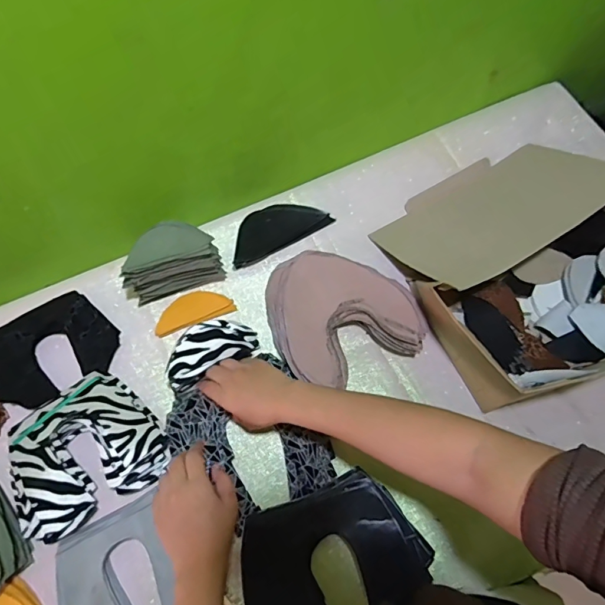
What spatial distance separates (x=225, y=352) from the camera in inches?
21.53

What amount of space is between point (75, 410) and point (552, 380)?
0.552 metres

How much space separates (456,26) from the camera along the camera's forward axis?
597 mm

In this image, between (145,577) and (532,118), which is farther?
(532,118)

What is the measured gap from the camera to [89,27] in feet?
1.299

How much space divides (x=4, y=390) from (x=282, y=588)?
40.9cm

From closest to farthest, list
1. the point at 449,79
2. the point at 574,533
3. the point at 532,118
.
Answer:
the point at 574,533 → the point at 449,79 → the point at 532,118

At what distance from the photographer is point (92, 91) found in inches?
17.38

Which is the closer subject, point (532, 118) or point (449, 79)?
point (449, 79)

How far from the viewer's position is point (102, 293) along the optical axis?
0.633 meters

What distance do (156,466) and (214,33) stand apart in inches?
18.61

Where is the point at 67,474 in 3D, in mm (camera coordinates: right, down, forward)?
(-272, 199, 498)

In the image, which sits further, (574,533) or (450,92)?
(450,92)

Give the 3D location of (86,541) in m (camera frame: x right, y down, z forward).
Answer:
(-0.239, 0.265, 0.474)

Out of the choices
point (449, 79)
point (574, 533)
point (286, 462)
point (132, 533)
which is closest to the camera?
point (574, 533)

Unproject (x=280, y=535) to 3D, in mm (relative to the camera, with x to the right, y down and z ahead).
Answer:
(-24, 255, 477)

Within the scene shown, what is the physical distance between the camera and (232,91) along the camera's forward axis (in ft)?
1.686

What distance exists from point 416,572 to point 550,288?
407 millimetres

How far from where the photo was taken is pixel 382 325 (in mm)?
586

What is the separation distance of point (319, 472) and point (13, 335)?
0.429m

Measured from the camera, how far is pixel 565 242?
0.658m

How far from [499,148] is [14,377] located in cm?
77.9

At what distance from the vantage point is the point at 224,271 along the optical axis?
64.3 cm
